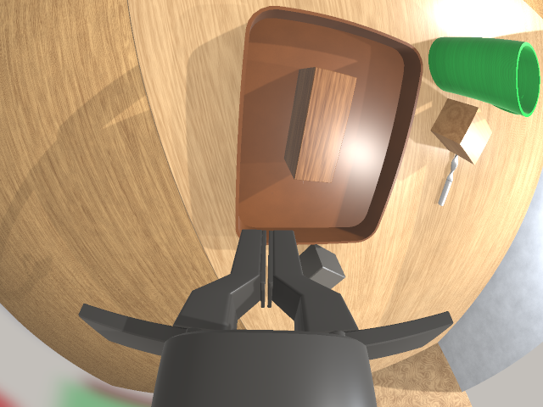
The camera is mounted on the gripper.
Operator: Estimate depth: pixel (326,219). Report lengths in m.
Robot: 0.258 m.
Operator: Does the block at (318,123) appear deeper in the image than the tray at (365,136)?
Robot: No.
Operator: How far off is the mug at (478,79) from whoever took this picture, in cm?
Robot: Around 11.8 cm.
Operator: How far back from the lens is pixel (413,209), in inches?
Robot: It's about 10.8 in away.
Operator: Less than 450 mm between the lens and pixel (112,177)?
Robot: No.
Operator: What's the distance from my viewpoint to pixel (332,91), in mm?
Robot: 139 mm from the camera.
